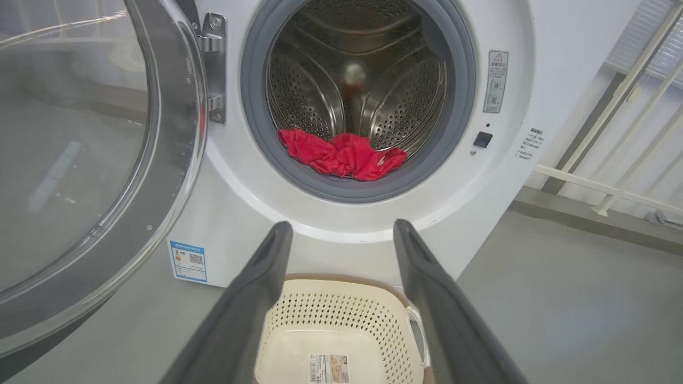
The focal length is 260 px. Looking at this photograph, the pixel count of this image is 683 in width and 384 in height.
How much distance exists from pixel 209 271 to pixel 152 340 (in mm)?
168

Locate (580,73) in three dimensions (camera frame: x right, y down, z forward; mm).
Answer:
(324, -180, 340)

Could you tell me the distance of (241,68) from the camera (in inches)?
15.54

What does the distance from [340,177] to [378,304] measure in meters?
0.298

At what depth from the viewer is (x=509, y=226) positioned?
49.09 inches

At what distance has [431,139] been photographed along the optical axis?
43.2 centimetres

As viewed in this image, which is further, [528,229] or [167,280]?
[528,229]

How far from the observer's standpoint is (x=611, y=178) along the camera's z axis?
1.356m

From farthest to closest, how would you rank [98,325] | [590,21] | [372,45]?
[372,45] > [98,325] > [590,21]

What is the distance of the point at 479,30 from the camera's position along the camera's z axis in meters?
0.344

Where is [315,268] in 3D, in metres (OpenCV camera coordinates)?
(-0.060, 0.139, 0.572)

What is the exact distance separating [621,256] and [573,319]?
0.771 metres

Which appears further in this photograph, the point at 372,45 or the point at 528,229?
the point at 528,229

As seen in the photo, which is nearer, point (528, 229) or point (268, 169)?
point (268, 169)

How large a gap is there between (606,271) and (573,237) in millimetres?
252

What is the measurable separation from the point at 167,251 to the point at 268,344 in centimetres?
35.4

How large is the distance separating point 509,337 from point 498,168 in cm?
56.8

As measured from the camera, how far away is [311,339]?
1.870ft

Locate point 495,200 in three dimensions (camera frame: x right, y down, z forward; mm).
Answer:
(267, -7, 453)

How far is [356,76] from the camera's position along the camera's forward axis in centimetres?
67.5

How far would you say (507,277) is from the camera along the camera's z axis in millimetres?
945

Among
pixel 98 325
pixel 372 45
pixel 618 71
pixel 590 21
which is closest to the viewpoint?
pixel 590 21

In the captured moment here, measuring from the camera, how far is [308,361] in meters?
0.528
